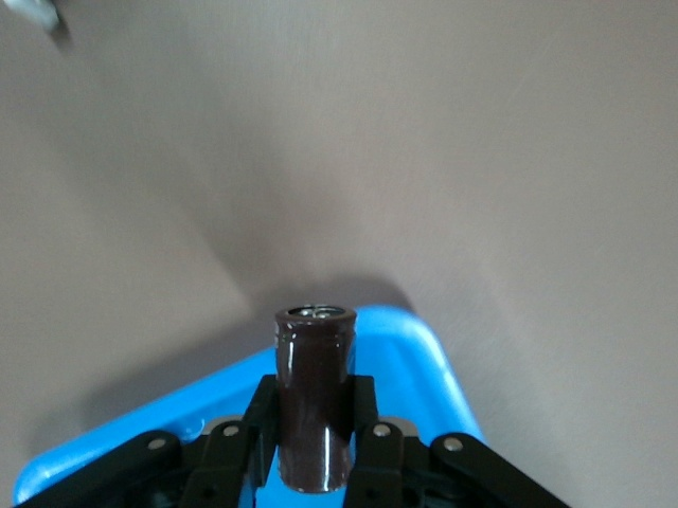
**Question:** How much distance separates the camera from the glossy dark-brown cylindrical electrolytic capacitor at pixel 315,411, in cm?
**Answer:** ~13.7 centimeters

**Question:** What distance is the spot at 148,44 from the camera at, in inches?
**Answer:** ~8.2 inches

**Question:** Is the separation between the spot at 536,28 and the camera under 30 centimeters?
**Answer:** yep

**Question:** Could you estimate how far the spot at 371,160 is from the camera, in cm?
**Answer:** ~22.1 centimeters

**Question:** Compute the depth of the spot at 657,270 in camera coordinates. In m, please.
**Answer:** ~0.233 meters

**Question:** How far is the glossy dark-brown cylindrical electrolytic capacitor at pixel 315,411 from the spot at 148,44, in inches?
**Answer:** ~7.8 inches

